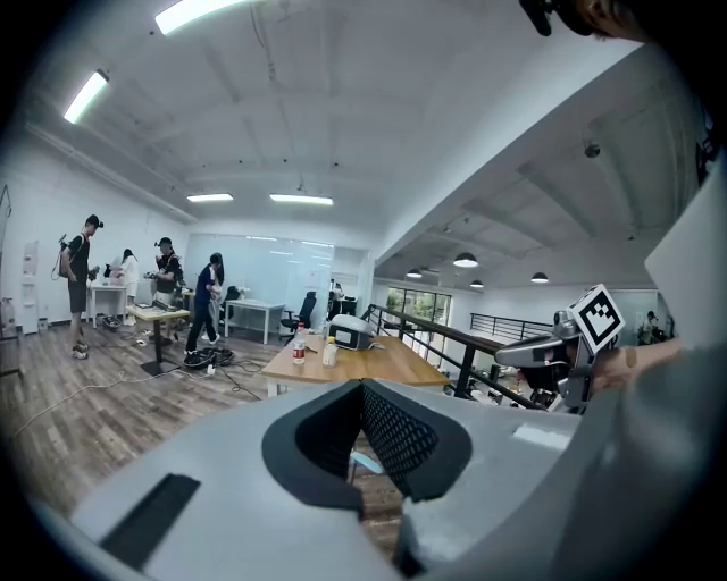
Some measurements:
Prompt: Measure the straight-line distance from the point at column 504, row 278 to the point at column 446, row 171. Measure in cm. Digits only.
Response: 672.3

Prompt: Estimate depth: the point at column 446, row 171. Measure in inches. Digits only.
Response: 52.4

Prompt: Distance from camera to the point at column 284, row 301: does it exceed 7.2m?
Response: no

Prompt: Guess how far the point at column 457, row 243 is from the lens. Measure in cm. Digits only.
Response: 548.5

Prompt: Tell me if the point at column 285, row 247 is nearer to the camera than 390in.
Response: yes

